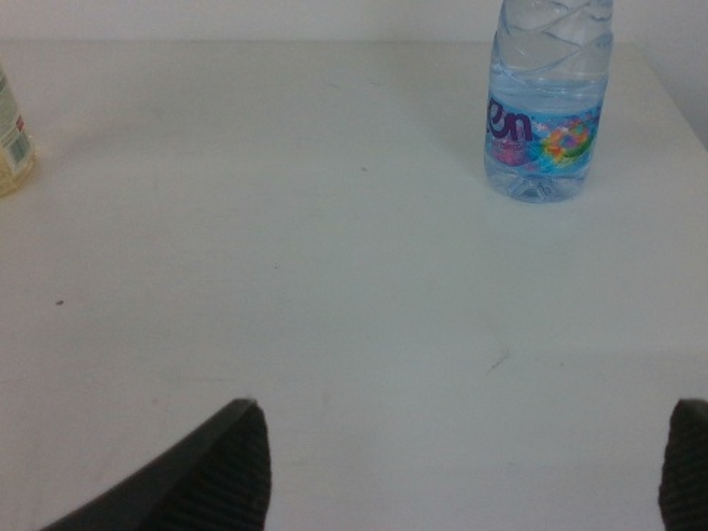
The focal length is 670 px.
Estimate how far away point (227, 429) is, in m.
0.100
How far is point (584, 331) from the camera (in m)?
0.317
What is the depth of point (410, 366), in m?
0.298
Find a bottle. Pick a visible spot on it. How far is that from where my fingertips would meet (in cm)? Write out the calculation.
Where the fingertips would meet: at (472, 442), depth ≈ 11.9 cm
Bottle: at (550, 50), depth ≈ 34.1 cm
Forward = object depth − fingertip depth = 34.1 − 11.9 = 22.2 cm
Right of the fingertips ≈ 5.2 cm
Down from the fingertips ≈ -14.1 cm
Straight-line distance = √(forward² + right² + down²) = √(22.2² + 5.2² + (-14.1)²) = 26.8 cm
